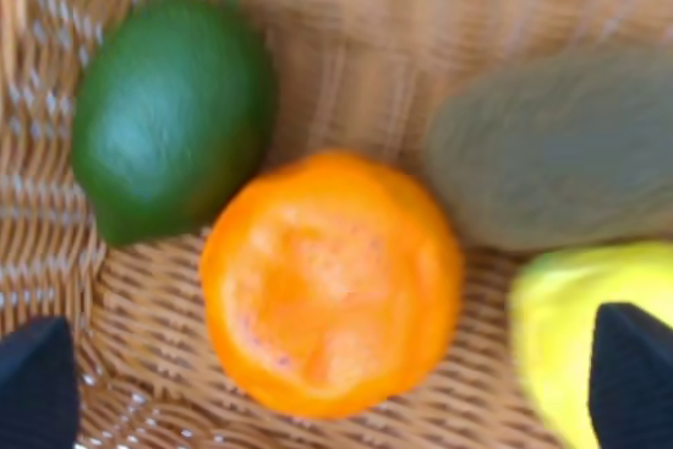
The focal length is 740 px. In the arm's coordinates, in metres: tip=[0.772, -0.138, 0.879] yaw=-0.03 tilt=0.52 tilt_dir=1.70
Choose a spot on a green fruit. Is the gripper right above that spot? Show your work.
Green fruit: pixel (176, 111)
Going straight down, the gripper lands at: (339, 288)
Offset right in the picture ≈ -0.048 m
Offset up in the picture ≈ 0.055 m
Picture right, in the arm's axes = (cos(yaw), sin(yaw)) = (cos(-0.03), sin(-0.03)) = (1.000, -0.030)
Picture up, in the arm's axes = (-sin(yaw), cos(yaw)) = (0.030, 1.000)
Move = offset right × picture right + offset up × picture up = -0.048 × (1.000, -0.030) + 0.055 × (0.030, 1.000) = (-0.046, 0.056) m
Goal = tip + move = (0.772, -0.138) + (-0.046, 0.056) = (0.726, -0.082) m
Distance to move = √((-0.046)² + 0.056²) = 0.072 m
Lined up (within 0.02 m)? 0.072 ≥ 0.02, so no
